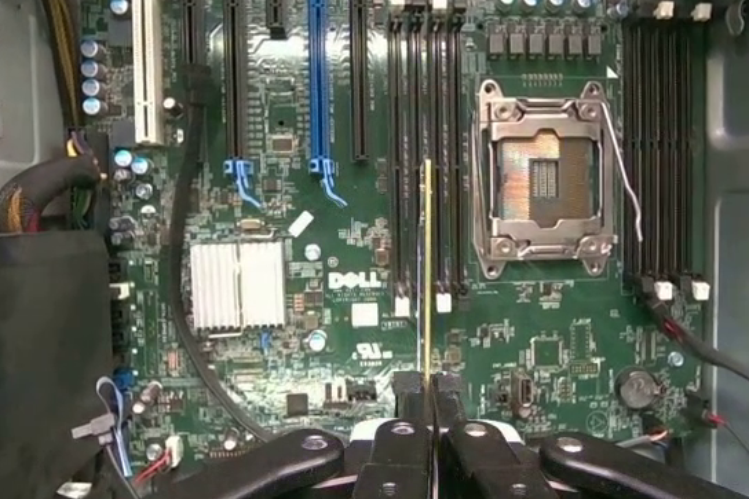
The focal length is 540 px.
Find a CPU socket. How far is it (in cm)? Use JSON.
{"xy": [543, 162], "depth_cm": 28.2}
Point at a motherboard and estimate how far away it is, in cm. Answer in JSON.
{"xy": [386, 162], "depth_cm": 27.8}
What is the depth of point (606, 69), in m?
0.286
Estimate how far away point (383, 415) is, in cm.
28.2
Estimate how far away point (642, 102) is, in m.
0.286
